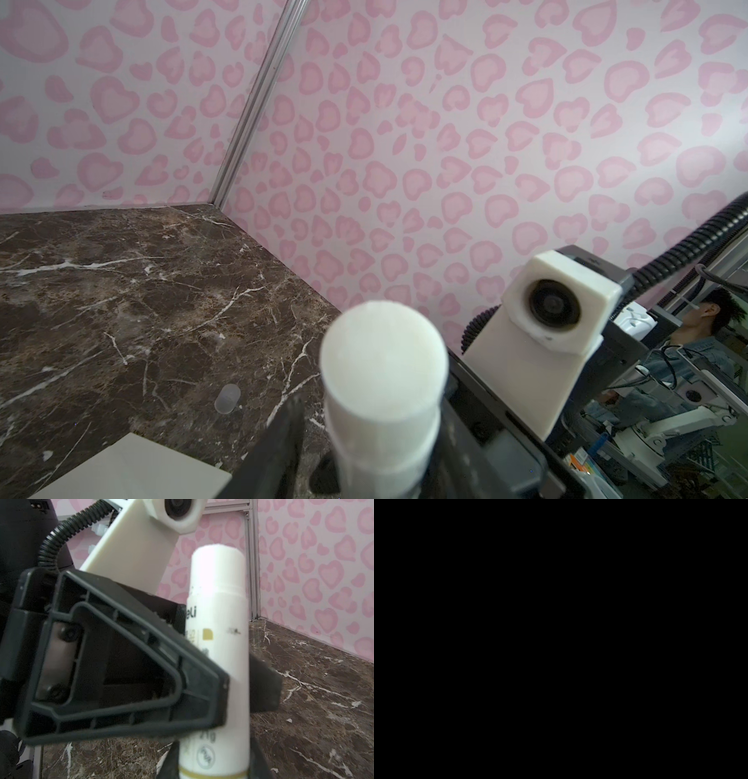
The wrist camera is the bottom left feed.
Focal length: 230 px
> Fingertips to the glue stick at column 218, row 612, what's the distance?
~2.0 inches
